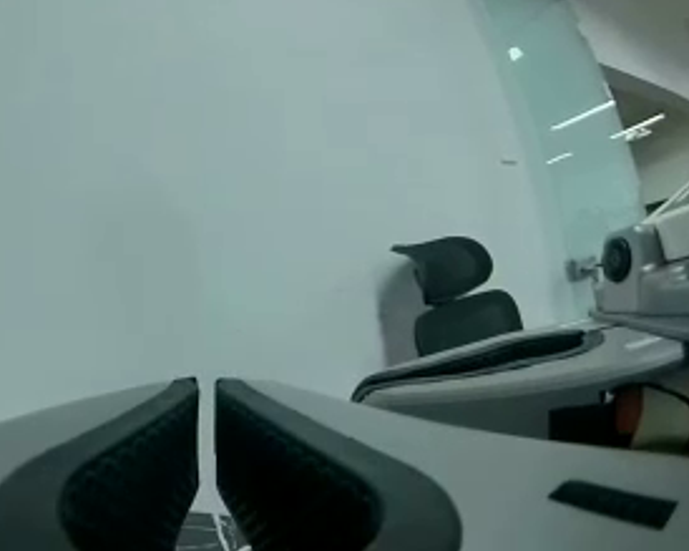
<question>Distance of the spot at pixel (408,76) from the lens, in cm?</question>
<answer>It's roughly 119.8cm from the lens.</answer>
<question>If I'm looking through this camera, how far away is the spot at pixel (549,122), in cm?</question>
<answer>It's about 156.6cm away.</answer>
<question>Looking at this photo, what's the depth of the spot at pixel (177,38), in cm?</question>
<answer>The spot at pixel (177,38) sits about 82.5cm away.</answer>
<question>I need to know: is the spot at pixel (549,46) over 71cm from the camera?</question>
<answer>Yes.</answer>
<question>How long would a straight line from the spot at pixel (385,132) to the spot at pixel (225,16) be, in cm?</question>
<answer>Straight line: 59.1cm.</answer>
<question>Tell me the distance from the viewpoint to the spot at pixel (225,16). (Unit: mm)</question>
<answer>That's 897mm.</answer>
